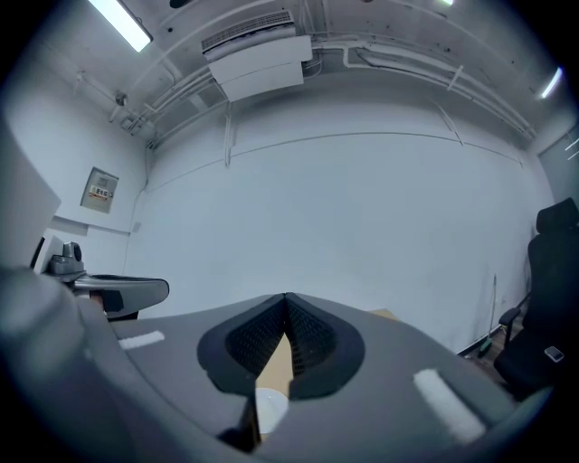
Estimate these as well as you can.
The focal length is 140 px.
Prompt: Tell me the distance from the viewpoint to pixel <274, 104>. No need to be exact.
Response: About 119 centimetres.

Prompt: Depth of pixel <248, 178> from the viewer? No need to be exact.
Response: Approximately 104 centimetres.

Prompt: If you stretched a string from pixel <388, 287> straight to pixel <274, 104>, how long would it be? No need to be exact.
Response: Somewhere around 196 centimetres.

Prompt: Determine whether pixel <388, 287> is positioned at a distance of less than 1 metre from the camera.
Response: Yes

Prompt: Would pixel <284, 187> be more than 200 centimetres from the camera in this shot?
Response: No

